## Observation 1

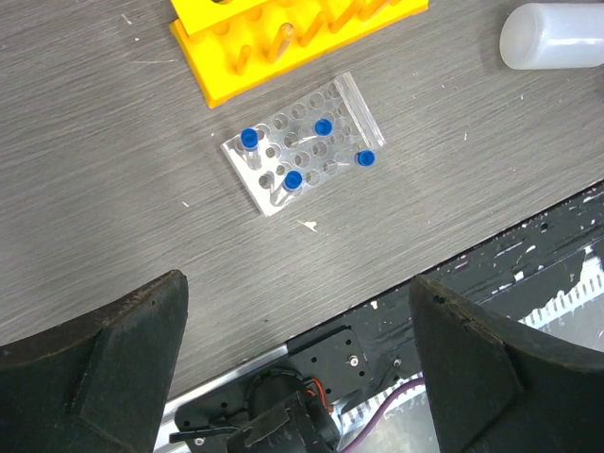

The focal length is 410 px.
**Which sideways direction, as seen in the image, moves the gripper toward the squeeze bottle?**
right

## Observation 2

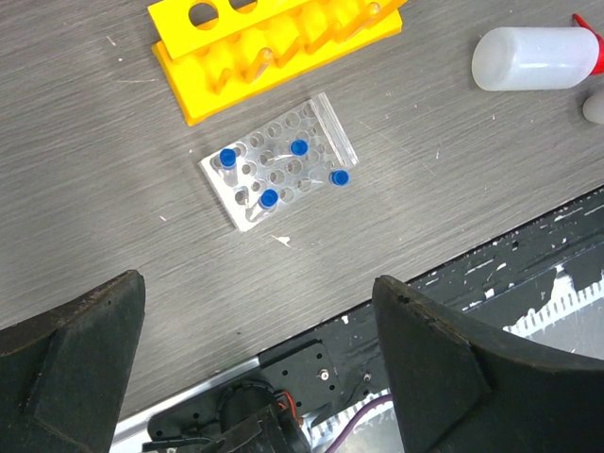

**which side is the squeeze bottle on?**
right

